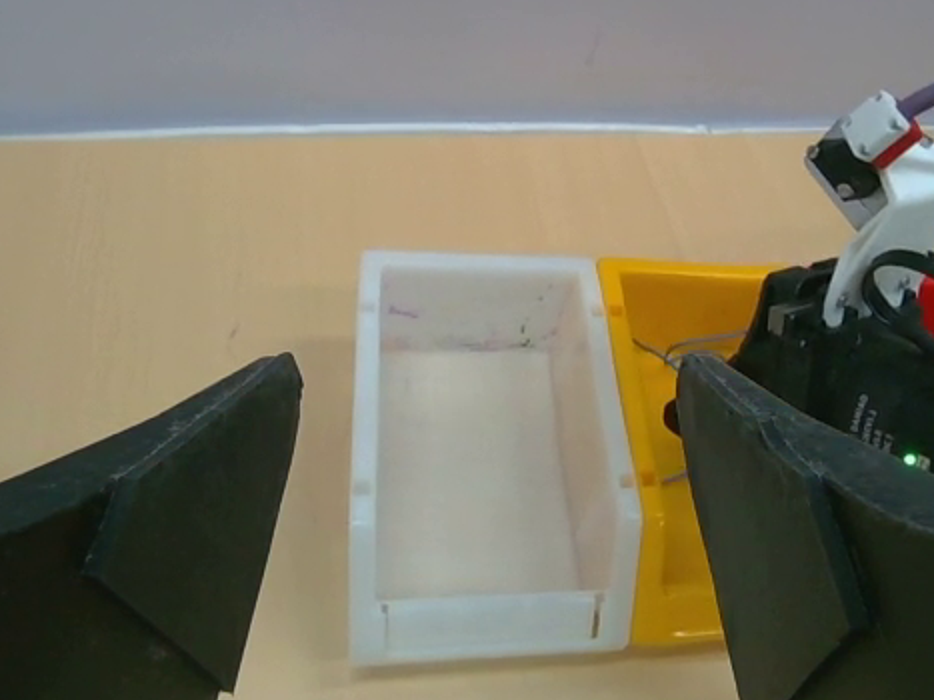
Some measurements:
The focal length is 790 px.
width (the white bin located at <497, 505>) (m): 0.12
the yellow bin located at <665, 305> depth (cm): 43
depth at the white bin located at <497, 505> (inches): 16
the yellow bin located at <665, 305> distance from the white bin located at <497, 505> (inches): 5
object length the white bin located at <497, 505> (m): 0.18
